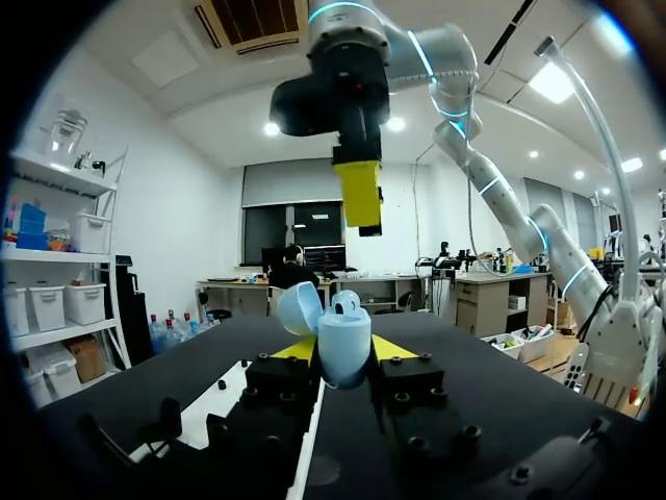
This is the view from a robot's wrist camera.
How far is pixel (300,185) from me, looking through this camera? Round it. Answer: 10 feet
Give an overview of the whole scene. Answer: A light blue earbud case with its lid open is held between the gripper's jaws above a black work surface. A large pale robot arm with glowing blue bands reaches overhead, holding a dark tool with a yellow part. Behind it is a bright white room with shelves of storage bins on the left and a person sitting at a desk with monitors.
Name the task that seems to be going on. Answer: Handling earbuds and their charging case
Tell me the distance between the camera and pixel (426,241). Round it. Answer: 10 feet
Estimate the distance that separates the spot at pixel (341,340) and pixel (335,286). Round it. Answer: 8 feet
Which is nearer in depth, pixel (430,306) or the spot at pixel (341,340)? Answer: the spot at pixel (341,340)
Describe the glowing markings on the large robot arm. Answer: Light blue glowing bands
